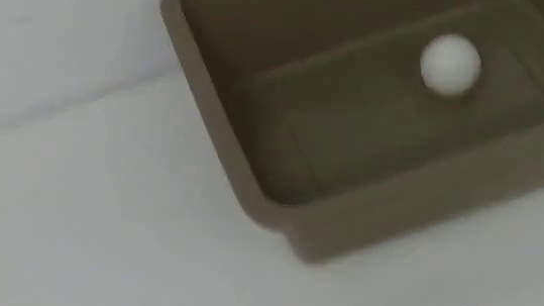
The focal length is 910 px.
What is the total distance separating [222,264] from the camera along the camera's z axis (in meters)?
0.57

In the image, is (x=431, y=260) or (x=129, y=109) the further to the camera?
(x=129, y=109)

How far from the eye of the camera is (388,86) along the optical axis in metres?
0.65

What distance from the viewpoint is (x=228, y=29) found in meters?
0.64

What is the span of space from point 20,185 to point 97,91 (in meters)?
0.10

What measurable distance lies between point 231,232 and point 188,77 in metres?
0.11

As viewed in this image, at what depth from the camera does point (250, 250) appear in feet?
1.90

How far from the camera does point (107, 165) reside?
2.071ft

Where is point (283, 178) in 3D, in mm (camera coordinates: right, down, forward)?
(7, 17, 609)

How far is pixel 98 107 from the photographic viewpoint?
0.67 meters

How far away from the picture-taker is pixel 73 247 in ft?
1.94

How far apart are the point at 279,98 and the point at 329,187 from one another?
0.09m

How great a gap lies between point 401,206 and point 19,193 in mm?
262

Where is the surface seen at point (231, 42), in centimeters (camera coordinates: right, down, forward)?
(-2.9, -7.9, 65.2)

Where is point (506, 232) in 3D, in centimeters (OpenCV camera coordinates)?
(14.3, 4.9, 57.2)

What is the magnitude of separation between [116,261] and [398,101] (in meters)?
0.22

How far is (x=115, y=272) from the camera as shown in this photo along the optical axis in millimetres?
576

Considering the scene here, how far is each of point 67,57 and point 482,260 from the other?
1.061 ft

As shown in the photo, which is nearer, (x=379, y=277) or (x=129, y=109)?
(x=379, y=277)

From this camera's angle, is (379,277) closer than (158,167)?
Yes

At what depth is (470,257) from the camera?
563 mm
